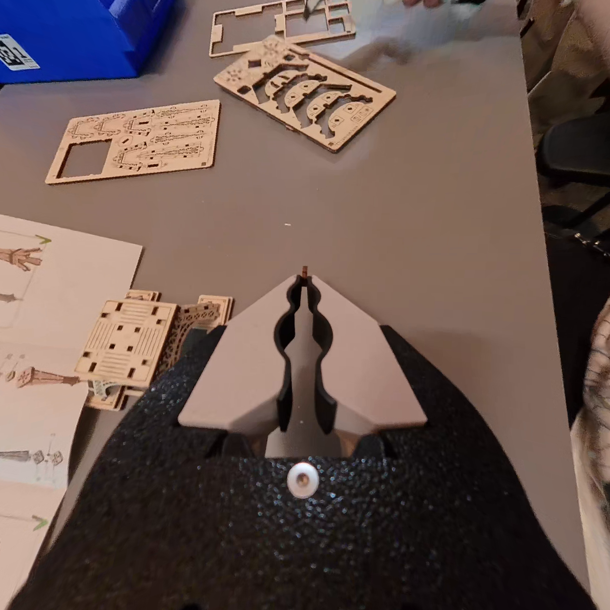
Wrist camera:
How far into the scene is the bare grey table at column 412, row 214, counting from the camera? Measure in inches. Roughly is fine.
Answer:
8
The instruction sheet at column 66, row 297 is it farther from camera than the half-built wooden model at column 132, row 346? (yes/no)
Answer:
yes
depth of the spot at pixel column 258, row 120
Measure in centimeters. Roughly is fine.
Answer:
25
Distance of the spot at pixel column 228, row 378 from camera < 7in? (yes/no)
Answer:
yes
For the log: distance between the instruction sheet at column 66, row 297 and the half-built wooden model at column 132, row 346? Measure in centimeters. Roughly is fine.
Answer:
9
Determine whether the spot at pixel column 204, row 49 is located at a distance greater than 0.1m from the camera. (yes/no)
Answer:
yes
